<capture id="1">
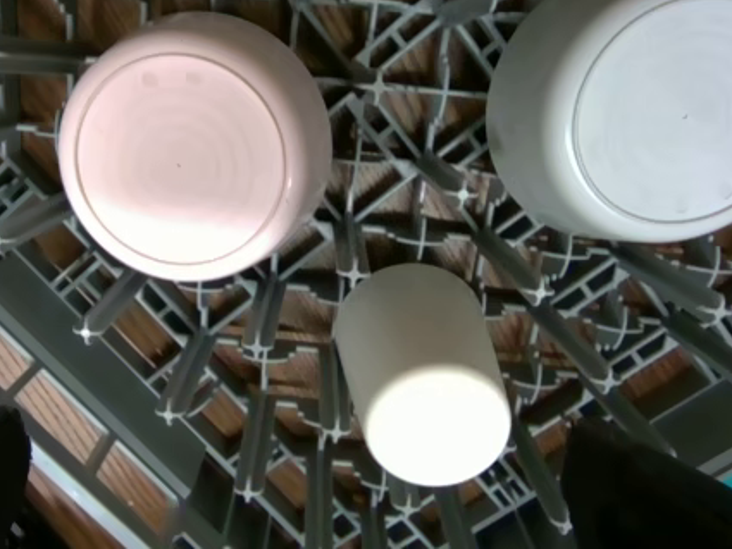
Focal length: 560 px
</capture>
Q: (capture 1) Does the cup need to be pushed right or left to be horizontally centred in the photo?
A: right
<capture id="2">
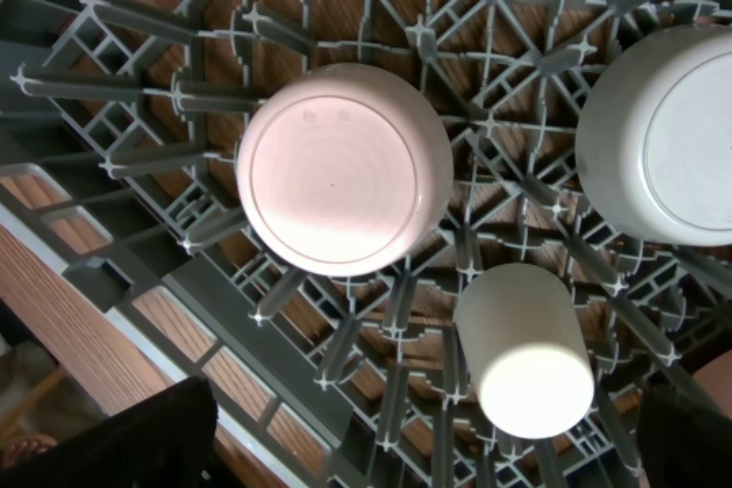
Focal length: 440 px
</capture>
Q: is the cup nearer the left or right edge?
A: right
